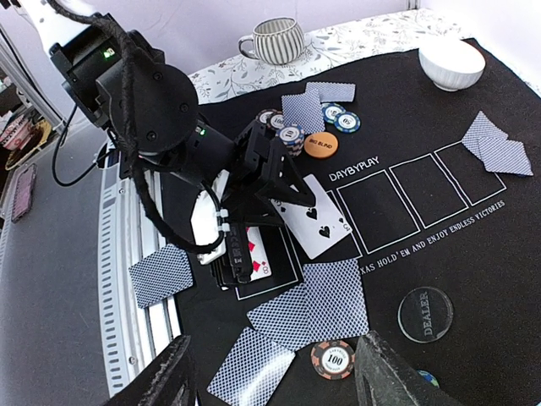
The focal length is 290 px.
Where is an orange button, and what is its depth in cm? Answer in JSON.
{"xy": [322, 144], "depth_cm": 39.7}
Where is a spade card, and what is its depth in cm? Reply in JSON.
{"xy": [319, 226], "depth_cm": 33.5}
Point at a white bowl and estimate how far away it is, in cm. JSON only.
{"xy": [451, 63], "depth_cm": 35.7}
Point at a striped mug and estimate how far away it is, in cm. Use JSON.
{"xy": [276, 38], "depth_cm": 47.3}
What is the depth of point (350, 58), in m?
0.506
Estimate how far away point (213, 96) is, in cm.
52.6
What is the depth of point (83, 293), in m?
0.357
